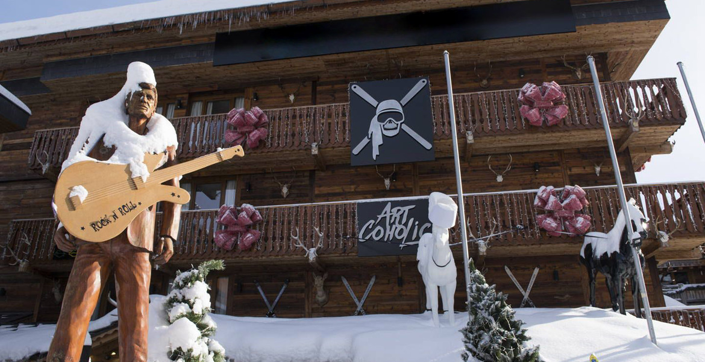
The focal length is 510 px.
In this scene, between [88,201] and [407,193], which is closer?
[88,201]

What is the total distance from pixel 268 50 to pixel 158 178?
12321 mm

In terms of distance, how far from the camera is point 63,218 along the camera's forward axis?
4340mm

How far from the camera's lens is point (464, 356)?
6852mm

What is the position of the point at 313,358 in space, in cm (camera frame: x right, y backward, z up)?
(-74, -952, -331)

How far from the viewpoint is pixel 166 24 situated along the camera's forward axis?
54.5ft

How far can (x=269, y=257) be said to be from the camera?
46.0 feet

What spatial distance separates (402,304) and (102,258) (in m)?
10.7

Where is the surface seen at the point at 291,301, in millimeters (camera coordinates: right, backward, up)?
(-1807, -15078, -3552)

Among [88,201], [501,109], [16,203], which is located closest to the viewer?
[88,201]

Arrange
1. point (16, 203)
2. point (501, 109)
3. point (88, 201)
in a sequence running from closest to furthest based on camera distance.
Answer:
1. point (88, 201)
2. point (501, 109)
3. point (16, 203)

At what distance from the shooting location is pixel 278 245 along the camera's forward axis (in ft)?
45.9

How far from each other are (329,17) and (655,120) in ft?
33.3

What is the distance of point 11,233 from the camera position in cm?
1530

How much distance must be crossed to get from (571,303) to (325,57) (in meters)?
10.5

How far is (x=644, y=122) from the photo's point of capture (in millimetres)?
14188

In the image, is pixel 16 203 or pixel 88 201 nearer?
pixel 88 201

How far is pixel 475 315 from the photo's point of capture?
6785 millimetres

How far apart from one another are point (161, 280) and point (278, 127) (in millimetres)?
5971

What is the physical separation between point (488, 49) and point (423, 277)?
912cm

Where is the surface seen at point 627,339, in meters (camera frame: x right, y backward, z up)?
(4.60, -8.53, -2.65)

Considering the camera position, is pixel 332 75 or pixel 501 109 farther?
pixel 332 75

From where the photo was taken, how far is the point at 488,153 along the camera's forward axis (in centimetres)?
1589
